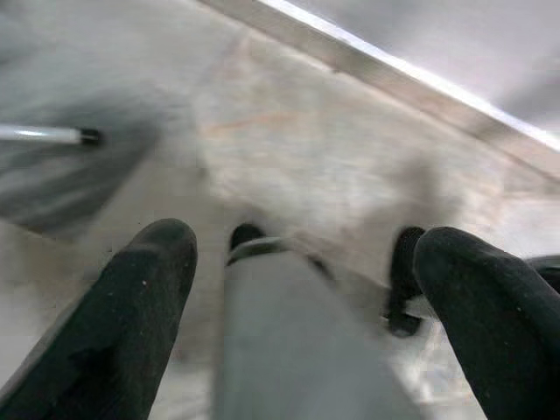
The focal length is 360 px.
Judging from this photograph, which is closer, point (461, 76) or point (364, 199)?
point (461, 76)

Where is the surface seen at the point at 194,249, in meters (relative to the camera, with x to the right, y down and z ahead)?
(-0.025, 0.011, 0.099)

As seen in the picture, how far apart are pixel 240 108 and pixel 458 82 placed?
34.5 cm

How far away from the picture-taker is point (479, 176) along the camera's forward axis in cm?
63.5

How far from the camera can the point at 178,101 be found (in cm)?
59.3

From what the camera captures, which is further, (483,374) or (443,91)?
(443,91)

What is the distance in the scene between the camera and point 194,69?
1.949 feet

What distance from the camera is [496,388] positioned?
70 millimetres

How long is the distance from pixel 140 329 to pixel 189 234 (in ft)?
0.12

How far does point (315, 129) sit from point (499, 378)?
22.44 inches

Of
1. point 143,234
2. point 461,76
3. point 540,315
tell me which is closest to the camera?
point 540,315

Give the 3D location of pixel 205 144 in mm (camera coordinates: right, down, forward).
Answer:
(-133, -108, 599)

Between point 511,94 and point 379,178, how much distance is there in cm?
22.7

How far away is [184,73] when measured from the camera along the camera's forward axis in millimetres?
593

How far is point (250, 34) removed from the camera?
0.60m

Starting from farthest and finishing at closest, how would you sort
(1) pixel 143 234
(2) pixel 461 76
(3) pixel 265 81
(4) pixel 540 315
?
(3) pixel 265 81, (2) pixel 461 76, (1) pixel 143 234, (4) pixel 540 315

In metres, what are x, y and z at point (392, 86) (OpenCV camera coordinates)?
(0.181, -0.207, 0.599)

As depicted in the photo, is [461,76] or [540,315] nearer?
[540,315]

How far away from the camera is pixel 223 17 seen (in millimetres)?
594

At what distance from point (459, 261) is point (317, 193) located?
0.54 m

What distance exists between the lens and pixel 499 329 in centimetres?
6.8

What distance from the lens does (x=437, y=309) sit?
0.299 feet

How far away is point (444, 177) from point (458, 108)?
119 mm
